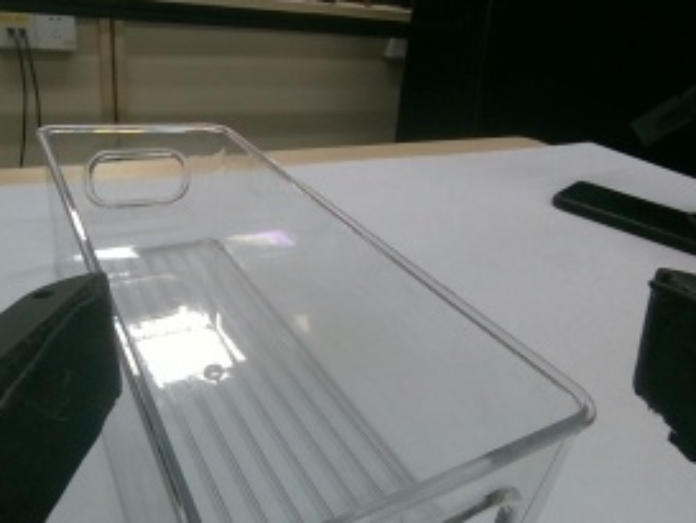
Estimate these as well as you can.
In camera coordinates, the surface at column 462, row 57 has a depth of 155.4 cm.
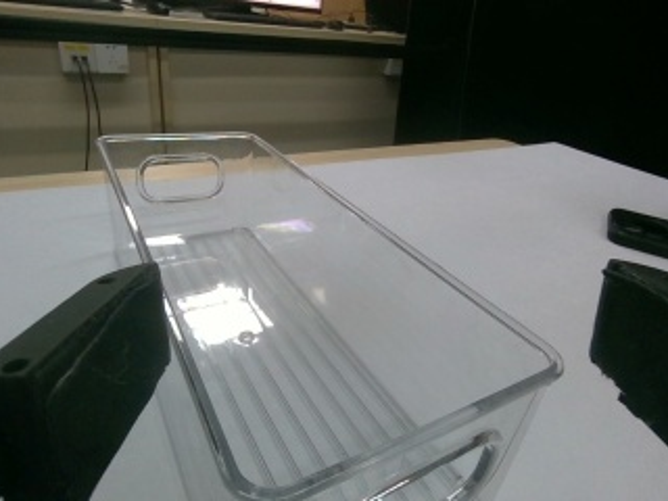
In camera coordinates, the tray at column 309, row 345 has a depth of 23.8 cm.
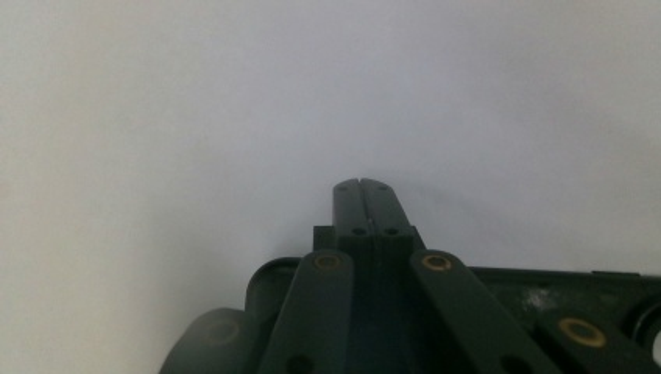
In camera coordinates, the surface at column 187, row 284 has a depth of 11.8 cm.
